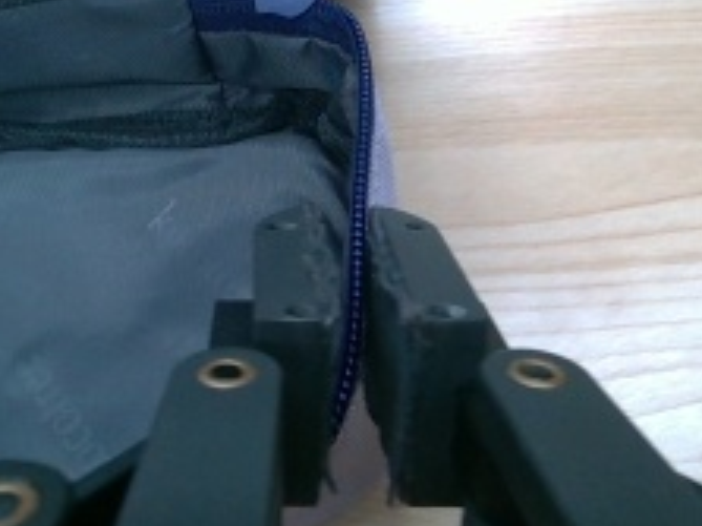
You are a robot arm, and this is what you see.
Let me know the depth of the point at (470, 83).
A: 167mm B: 355mm
A
Report the point-to-point distance between the point at (313, 36) and the point at (470, 83).
A: 23mm B: 8mm C: 13mm D: 40mm
D
What's the camera depth reading for the point at (313, 36)?
A: 158mm B: 339mm C: 727mm D: 74mm
A
distance camera the point at (376, 17)
A: 110mm B: 179mm
B
